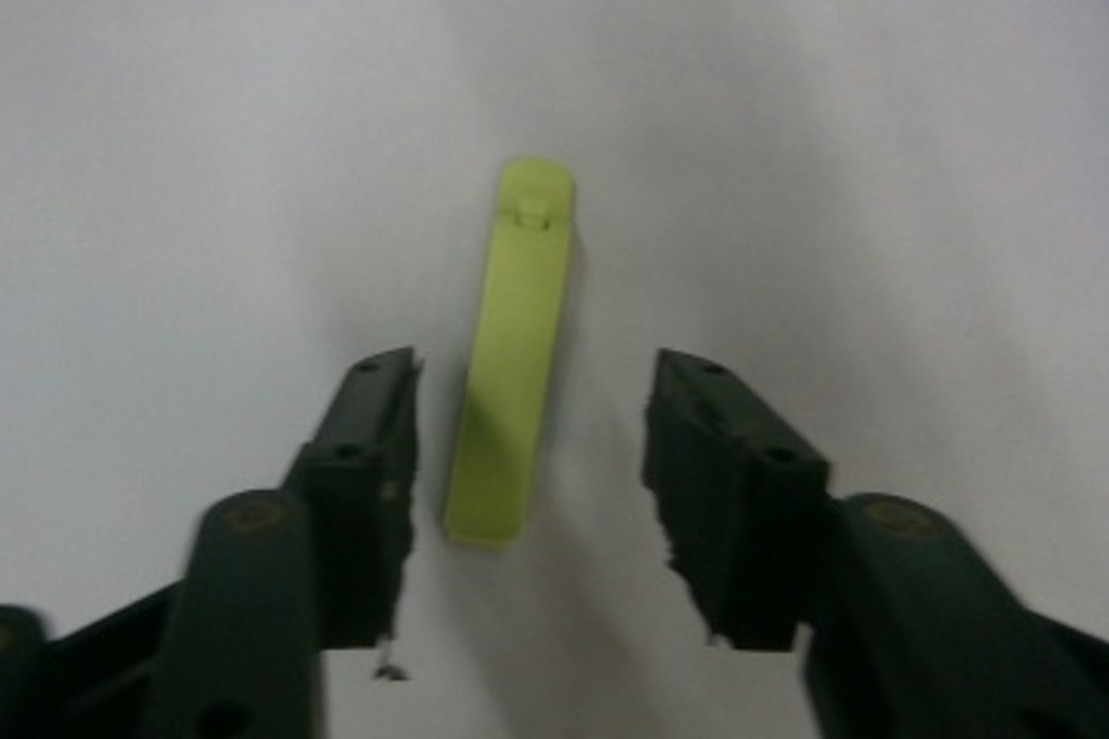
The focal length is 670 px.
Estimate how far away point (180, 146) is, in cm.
12.0
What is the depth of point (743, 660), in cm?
12.3
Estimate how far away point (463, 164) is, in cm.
12.0
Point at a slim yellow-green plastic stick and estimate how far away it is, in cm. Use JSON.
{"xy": [503, 414], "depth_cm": 11.0}
